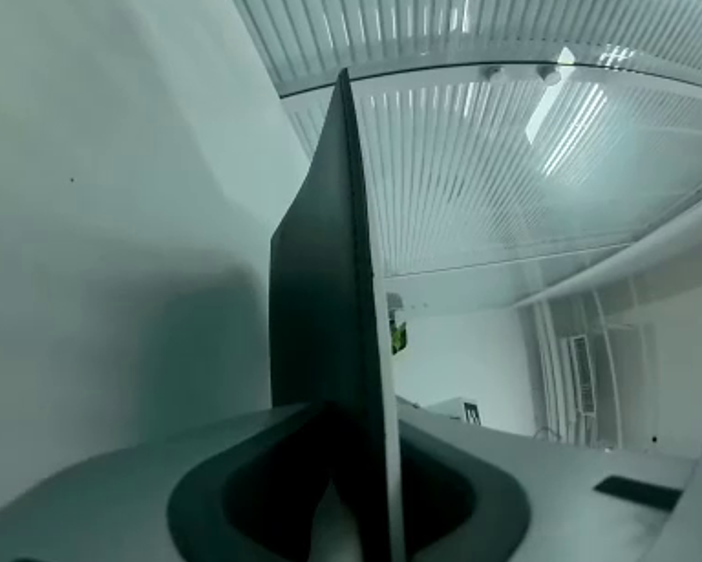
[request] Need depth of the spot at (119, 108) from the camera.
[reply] 11.4 cm.
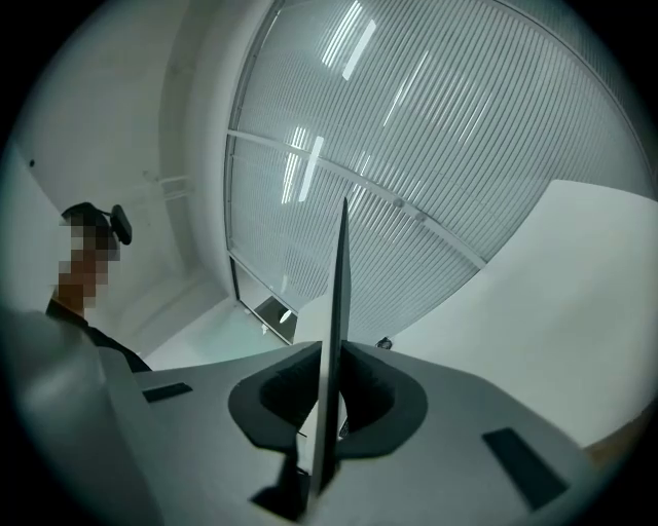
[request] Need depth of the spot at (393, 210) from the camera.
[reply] 67.1 cm.
